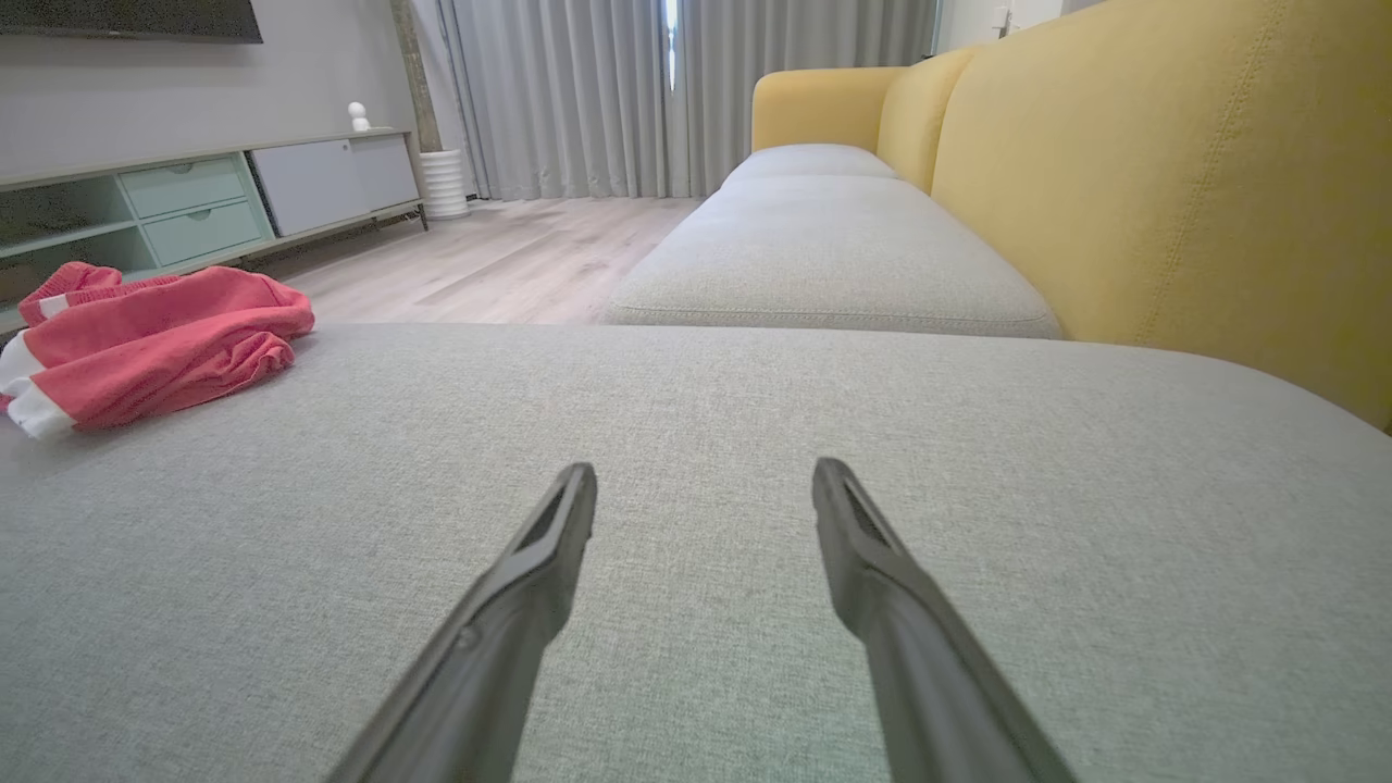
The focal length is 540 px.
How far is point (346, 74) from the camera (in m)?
2.669
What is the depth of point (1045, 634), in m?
0.188
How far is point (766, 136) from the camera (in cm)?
260.8
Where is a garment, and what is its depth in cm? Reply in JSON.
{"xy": [140, 344], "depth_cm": 33.5}
